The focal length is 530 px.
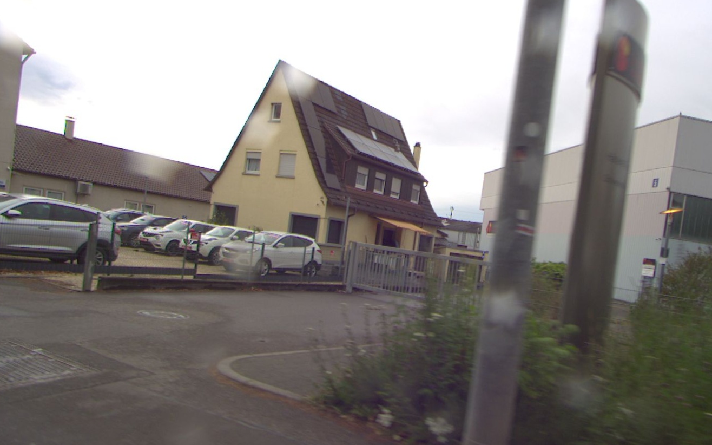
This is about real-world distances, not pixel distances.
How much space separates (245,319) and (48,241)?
6993 millimetres

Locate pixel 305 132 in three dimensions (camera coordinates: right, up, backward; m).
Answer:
(-2.52, 4.43, -28.29)

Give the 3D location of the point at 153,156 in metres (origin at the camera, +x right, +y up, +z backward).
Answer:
(-16.43, 5.13, -45.99)

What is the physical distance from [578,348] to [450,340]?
1.35 metres

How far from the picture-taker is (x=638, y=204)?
3662cm

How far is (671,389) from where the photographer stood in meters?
3.98

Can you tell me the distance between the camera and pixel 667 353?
4406mm

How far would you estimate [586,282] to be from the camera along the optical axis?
4729mm

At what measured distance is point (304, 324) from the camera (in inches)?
389

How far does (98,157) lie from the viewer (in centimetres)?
4057

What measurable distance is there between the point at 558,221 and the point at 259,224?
100 feet

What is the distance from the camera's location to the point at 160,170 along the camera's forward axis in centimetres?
4454

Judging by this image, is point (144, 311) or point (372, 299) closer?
point (144, 311)

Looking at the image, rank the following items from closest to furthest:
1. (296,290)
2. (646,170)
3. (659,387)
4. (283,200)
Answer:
(659,387), (296,290), (283,200), (646,170)

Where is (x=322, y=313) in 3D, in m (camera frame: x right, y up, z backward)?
(-0.70, -1.92, -11.63)

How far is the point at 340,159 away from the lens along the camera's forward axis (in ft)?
96.2

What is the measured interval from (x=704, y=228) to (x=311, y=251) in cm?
2800

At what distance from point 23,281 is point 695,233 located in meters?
36.8

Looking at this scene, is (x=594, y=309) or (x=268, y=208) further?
(x=268, y=208)

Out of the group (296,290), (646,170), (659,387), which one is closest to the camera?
(659,387)

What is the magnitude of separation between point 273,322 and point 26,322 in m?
3.79

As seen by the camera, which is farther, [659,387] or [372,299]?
[372,299]

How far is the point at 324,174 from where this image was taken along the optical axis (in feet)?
91.4
